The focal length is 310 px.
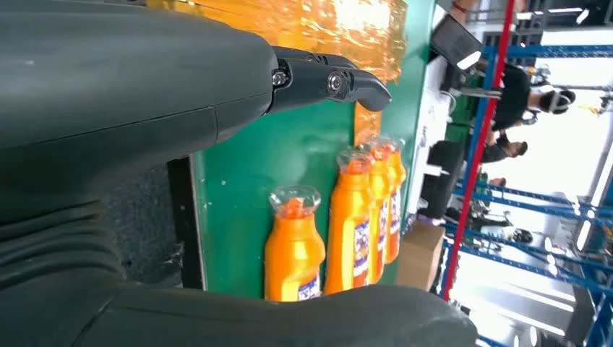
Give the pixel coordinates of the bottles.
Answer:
(293, 249)

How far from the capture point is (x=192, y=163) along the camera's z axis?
301 millimetres

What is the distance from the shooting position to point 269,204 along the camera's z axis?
1.370 ft
